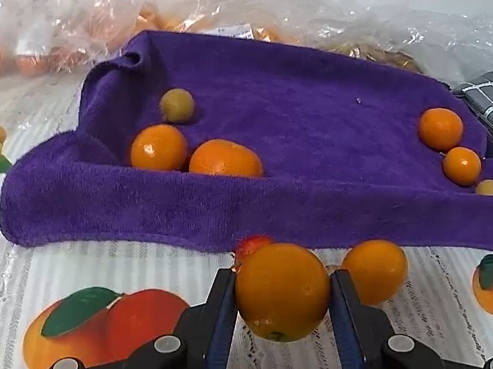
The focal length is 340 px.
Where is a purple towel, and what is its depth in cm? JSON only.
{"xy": [288, 139], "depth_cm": 25.2}
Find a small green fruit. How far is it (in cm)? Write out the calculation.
Pixel: (177, 105)
Edge pixels: (159, 106), (195, 106)
Apparent size = 195 - 159 = 36 px
Actual size ~ 2.5 cm
Distance from the camera = focal length * actual size / apparent size = 340 * 2.5 / 36 = 23.6 cm
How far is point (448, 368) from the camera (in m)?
0.070
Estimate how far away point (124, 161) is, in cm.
18.8
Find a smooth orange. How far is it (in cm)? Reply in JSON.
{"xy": [282, 290], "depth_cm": 10.3}
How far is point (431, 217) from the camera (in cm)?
19.3
